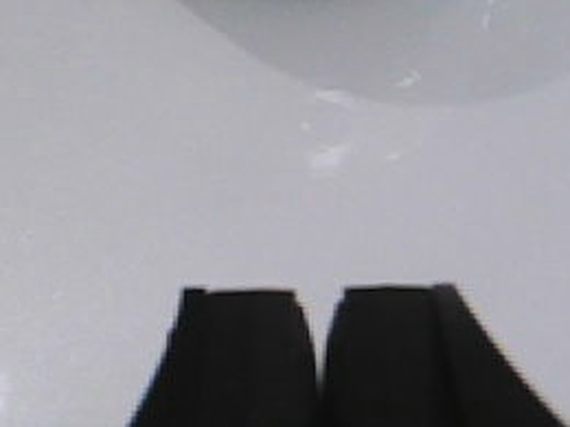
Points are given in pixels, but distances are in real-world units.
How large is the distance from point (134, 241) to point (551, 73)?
22.9 centimetres

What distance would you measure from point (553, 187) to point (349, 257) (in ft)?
0.342

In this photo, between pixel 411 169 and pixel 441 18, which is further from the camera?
pixel 441 18

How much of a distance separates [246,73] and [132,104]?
0.060 m

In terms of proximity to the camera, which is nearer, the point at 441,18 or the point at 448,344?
the point at 448,344

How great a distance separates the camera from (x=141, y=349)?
440mm

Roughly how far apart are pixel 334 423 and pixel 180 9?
49.0cm

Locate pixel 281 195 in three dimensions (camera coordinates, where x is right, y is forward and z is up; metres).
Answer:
(-0.001, 0.489, 0.008)

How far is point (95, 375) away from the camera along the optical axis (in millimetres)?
433

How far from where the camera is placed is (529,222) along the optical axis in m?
0.482

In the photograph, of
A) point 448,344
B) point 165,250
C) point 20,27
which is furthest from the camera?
point 20,27

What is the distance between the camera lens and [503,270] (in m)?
0.464

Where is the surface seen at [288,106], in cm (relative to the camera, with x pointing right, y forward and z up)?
(0.2, 52.7, 5.2)

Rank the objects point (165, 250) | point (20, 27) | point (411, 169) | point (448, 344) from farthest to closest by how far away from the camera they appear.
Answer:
point (20, 27), point (411, 169), point (165, 250), point (448, 344)

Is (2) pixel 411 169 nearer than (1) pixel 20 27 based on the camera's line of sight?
Yes

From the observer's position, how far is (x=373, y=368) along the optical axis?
11.0cm

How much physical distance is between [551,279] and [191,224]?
156mm

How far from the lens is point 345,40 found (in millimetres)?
559

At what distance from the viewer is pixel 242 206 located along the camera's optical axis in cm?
48.5

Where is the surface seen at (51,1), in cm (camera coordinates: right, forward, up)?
(-12.6, 57.6, 11.4)

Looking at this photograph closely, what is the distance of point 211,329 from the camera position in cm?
11.3

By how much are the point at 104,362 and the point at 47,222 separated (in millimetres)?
77

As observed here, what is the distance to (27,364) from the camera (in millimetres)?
436
